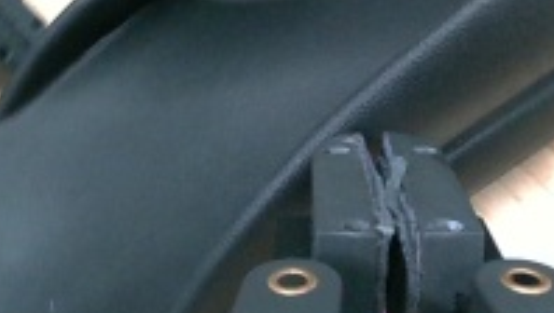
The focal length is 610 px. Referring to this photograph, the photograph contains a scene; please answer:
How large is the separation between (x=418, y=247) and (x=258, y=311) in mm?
22

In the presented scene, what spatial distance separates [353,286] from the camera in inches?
3.06

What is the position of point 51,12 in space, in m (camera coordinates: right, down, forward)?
(-0.077, -0.049, 0.214)

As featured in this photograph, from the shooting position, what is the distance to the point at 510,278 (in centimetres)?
7.0

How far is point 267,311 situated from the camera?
0.067 metres

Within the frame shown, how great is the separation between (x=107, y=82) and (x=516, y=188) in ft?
0.381

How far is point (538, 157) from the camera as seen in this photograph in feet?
0.472

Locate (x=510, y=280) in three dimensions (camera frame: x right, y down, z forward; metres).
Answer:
(0.028, 0.015, 0.070)

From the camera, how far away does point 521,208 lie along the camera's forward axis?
5.48 inches

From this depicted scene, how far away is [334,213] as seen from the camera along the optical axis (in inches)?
3.17

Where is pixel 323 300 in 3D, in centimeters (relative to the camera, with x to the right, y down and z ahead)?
(0.5, 1.6, 6.8)

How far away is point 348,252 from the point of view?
7.7cm

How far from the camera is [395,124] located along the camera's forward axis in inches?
4.31

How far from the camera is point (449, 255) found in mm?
74

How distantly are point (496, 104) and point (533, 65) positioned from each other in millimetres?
10
